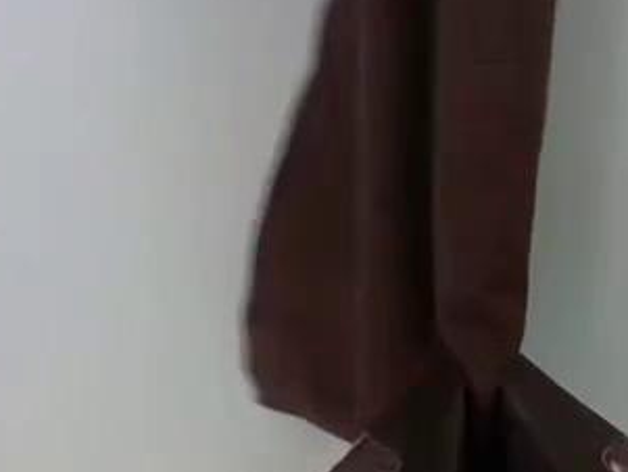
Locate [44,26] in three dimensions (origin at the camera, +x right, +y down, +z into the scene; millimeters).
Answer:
(-72, -57, 198)

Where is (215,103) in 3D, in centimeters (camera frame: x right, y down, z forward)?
(-2.4, -3.3, 17.8)

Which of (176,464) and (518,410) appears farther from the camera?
(176,464)

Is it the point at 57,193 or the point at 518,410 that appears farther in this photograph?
the point at 57,193

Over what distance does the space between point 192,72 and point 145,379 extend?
78mm

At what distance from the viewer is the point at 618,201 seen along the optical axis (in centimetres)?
14.3

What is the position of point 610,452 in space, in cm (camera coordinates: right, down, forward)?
(3.1, 2.2, 6.6)

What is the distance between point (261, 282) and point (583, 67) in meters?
0.09

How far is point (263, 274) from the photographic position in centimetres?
16.5

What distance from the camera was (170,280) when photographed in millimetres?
175

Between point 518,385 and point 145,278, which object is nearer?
point 518,385

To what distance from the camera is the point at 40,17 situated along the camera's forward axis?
0.653ft

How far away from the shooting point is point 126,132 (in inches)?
7.28

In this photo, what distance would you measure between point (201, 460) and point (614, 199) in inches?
4.49

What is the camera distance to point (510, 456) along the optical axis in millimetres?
79

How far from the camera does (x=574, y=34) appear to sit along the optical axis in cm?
15.1

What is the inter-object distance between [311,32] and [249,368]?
0.273 feet

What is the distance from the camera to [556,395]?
0.08m

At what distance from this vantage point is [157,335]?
0.569 feet

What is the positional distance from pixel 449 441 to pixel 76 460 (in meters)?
0.13

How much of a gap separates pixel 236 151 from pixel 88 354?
64mm
